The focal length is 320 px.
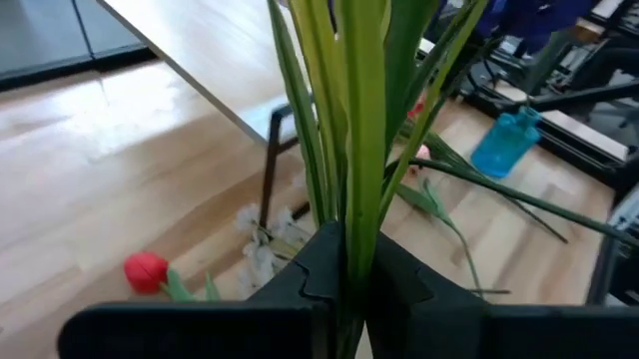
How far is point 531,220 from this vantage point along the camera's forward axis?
1.566ft

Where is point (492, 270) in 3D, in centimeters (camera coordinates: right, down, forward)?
(21.5, 11.2, 40.3)

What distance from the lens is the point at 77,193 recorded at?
0.365 m

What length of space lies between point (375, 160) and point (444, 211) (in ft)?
1.351

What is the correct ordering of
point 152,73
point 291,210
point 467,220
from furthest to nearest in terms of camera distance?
point 152,73
point 467,220
point 291,210

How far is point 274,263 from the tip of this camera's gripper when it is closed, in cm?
24.3

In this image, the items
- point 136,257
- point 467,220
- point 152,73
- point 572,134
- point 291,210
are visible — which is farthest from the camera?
point 572,134

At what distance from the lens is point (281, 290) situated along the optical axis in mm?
62

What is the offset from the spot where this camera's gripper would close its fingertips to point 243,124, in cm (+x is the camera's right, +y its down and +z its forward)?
(-7.8, -6.9, 16.9)

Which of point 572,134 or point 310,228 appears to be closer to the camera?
point 310,228

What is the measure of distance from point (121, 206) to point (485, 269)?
0.443 m

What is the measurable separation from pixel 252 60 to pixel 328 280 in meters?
0.323

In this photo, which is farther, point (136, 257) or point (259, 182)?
point (259, 182)

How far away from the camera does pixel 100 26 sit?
0.542m

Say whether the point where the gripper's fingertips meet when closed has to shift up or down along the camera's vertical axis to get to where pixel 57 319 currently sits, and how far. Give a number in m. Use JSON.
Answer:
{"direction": "down", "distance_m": 0.102}

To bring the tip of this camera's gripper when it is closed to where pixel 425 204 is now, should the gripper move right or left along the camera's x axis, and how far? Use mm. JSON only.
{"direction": "right", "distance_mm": 132}

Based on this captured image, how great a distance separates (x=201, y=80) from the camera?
0.992ft

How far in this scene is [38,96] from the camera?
45.1cm

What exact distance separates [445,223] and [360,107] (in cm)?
41.3

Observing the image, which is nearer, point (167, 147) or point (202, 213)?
point (202, 213)

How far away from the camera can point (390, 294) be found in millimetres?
71

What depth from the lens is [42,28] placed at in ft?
1.706

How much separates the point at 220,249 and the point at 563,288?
16.79 inches

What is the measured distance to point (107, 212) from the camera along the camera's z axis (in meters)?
0.357

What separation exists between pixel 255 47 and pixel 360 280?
13.30 inches

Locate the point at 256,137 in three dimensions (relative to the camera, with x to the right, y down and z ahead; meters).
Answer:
(-0.055, -0.038, 0.274)

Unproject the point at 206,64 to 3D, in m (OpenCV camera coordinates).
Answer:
(-0.115, -0.118, 0.321)
